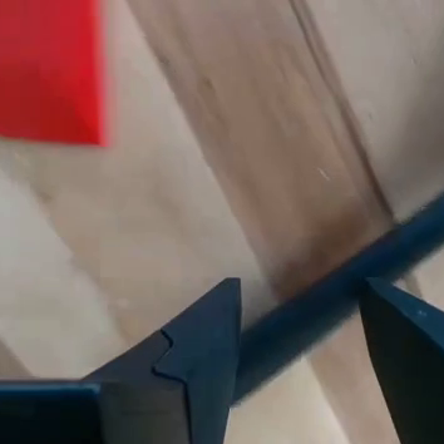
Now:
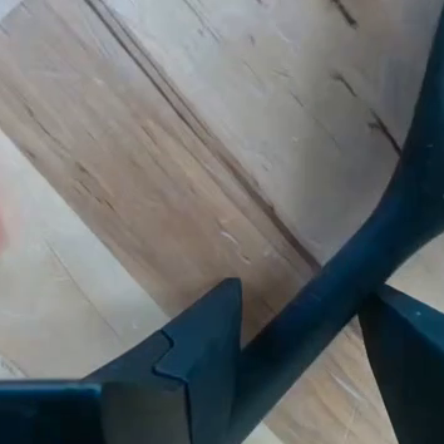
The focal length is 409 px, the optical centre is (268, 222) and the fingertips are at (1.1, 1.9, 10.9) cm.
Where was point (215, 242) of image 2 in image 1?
[309, 176]
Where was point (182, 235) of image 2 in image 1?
[283, 165]
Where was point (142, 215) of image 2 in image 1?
[252, 139]
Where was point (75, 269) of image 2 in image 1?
[174, 179]
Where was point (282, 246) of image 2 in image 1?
[365, 191]
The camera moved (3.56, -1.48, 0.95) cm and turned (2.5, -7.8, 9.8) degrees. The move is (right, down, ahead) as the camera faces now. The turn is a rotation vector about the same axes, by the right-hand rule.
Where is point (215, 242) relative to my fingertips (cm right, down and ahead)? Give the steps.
Match in image 1: (309, 176)
Lens distortion: small
With the camera's turn undone = (309, 176) rotated by (-2.5, 7.8, -9.8) degrees = (359, 182)
Parallax in x = 359 − 215 = 144 px
Pixels from centre = 359 − 268 = 91 px
Depth = (focal length × move right − pixels from centre × move ahead) ÷ parallax = (409 × 3.56 − 91 × 0.95) ÷ 144 = (1456.04 − 86.45) ÷ 144 = 1369.59 ÷ 144 = 9.5 cm
Right of the camera = (x − centre x) × depth ÷ focal length = (215 − 268) × 9.5 ÷ 409 = -1.2 cm
Down from the camera = (y − centre y) × depth ÷ focal length = (242 − 222) × 9.5 ÷ 409 = 0.5 cm
From the fingertips = (right, down, depth) − fingertips = (-1.2, 0.5, 9.5) − (1.1, 1.9, 10.9) = (-2.3, -1.4, -1.4) cm
Between the fingers? maybe
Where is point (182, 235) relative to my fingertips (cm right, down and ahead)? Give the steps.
Match in image 1: (283, 165)
Lens distortion: small
With the camera's turn undone = (283, 165) rotated by (-2.5, 7.8, -9.8) degrees = (330, 176)
Parallax in x = 330 − 182 = 148 px
Pixels from centre = 330 − 268 = 62 px
Depth = (focal length × move right − pixels from centre × move ahead) ÷ parallax = (409 × 3.56 − 62 × 0.95) ÷ 148 = (1456.04 − 58.9) ÷ 148 = 1397.14 ÷ 148 = 9.4 cm
Right of the camera = (x − centre x) × depth ÷ focal length = (182 − 268) × 9.4 ÷ 409 = -2.0 cm
Down from the camera = (y − centre y) × depth ÷ focal length = (235 − 222) × 9.4 ÷ 409 = 0.3 cm
From the fingertips = (right, down, depth) − fingertips = (-2.0, 0.3, 9.4) − (1.1, 1.9, 10.9) = (-3.1, -1.6, -1.5) cm
Between the fingers? no
